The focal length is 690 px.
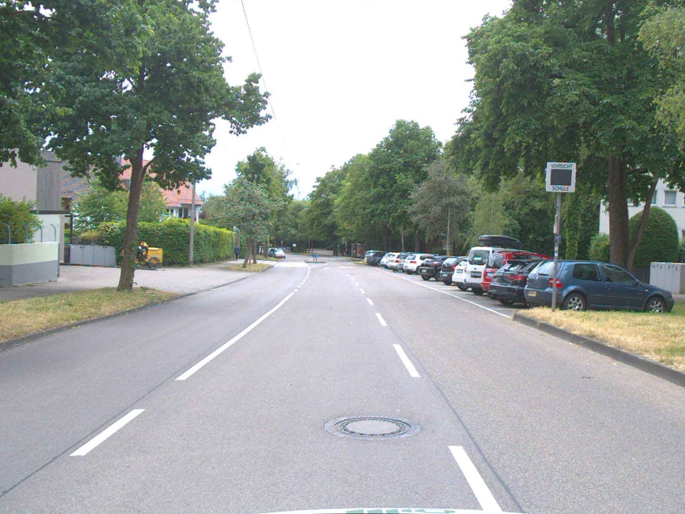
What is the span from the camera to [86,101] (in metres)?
16.3

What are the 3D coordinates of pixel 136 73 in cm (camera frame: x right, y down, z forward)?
(-342, -289, 1156)

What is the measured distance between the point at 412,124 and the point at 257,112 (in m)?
55.2

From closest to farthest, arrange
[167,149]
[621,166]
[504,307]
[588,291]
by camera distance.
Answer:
[588,291] < [504,307] < [167,149] < [621,166]

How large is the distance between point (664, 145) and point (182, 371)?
16.8 meters

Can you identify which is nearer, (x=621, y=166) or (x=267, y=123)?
(x=267, y=123)

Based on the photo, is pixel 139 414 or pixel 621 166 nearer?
pixel 139 414

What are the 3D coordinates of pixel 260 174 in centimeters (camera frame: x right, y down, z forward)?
(-634, -612, 5399)

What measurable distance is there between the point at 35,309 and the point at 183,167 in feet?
30.1

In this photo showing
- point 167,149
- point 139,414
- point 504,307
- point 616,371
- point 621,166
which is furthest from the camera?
point 621,166

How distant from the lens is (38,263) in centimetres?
2303

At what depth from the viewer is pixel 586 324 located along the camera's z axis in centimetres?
1218

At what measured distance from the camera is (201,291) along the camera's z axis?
24949 mm

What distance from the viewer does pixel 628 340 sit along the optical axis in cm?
1018

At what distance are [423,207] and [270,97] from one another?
41.6 m

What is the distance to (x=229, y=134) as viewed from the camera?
20559 millimetres

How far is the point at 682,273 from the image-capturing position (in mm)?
29459

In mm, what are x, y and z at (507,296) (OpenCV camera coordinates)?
(4865, 1097, 20214)

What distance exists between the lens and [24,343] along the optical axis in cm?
1121

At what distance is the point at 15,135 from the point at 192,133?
960 cm

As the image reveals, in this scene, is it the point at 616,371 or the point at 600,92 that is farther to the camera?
the point at 600,92

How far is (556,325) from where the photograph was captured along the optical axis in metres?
13.2

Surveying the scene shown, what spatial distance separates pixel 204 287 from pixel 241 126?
9092 mm
